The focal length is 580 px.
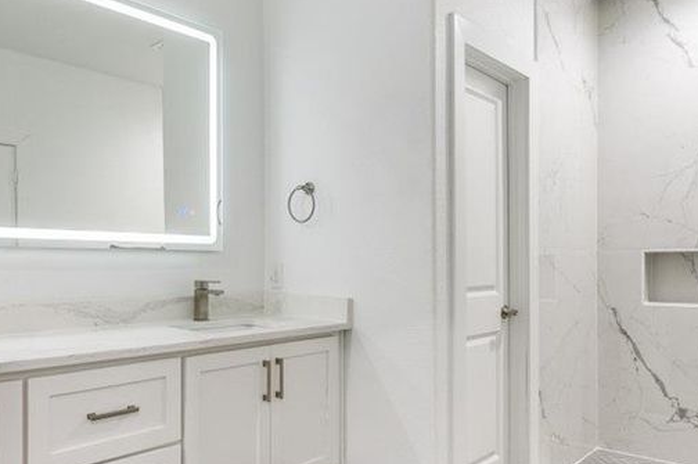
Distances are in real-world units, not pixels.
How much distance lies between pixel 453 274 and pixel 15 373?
5.15ft

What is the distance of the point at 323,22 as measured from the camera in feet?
8.63

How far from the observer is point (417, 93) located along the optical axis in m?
2.30

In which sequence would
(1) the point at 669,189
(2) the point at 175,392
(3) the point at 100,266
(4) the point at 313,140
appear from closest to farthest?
(2) the point at 175,392 < (3) the point at 100,266 < (4) the point at 313,140 < (1) the point at 669,189

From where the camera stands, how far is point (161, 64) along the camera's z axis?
2.45 meters

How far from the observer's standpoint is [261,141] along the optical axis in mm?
2847

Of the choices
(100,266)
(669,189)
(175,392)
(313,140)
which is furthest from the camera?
(669,189)

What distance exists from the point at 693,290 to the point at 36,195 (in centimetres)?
341

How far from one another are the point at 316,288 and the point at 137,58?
4.10 ft

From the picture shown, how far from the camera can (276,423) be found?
2.20 m

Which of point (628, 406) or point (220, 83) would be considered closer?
point (220, 83)

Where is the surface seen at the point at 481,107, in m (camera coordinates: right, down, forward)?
(0.59, -0.57, 2.72)

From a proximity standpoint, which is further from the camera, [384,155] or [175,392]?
[384,155]

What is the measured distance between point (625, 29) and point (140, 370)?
3364 mm

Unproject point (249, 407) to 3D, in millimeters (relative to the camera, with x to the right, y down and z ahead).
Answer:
(-373, 655, 2098)

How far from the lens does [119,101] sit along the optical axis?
230 cm

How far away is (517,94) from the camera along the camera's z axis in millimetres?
2892

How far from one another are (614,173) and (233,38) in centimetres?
236

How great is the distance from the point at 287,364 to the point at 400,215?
750 millimetres

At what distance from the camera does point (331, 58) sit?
2.59 m

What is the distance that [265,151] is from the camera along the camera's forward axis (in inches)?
112

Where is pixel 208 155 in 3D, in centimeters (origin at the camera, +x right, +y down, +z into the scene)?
(-65, -35, 262)

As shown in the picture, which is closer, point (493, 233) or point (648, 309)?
point (493, 233)
